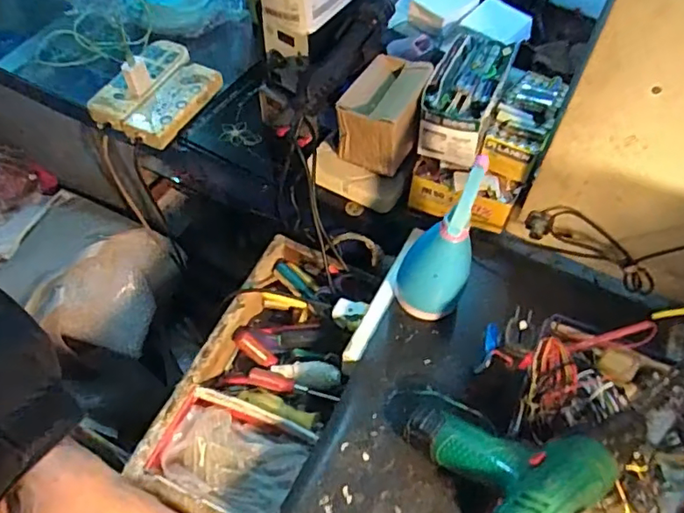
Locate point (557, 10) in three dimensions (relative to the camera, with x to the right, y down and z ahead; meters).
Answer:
(0.781, -0.894, 2.014)

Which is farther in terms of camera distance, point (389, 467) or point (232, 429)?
point (232, 429)

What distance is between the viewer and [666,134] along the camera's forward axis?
0.575m

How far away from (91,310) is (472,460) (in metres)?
0.748

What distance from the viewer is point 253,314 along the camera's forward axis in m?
0.823

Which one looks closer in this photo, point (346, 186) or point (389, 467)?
point (389, 467)

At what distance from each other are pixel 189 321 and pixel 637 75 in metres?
1.034

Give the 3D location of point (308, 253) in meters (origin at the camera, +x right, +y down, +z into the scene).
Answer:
(-0.049, -0.004, 0.823)

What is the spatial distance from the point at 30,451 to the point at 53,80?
0.934 metres

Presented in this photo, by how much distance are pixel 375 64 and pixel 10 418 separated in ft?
1.989

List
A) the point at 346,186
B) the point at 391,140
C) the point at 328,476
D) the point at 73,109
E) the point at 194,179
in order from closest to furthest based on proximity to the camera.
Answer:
the point at 328,476, the point at 391,140, the point at 346,186, the point at 73,109, the point at 194,179

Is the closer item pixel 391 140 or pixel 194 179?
pixel 391 140

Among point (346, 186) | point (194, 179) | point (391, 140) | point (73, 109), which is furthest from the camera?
point (194, 179)

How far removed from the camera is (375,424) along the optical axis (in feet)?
2.043

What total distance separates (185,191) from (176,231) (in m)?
0.097

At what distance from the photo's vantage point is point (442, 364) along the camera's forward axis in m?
0.657

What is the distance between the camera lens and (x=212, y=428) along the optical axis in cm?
69.4

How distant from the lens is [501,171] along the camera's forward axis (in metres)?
0.753

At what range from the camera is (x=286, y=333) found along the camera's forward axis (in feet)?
2.575

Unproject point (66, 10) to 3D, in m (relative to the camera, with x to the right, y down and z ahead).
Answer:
(-0.516, -0.462, 1.041)

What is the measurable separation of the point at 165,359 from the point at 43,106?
603 millimetres

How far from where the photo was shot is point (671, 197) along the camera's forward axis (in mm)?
647

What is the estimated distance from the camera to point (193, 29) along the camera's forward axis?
1.015 meters
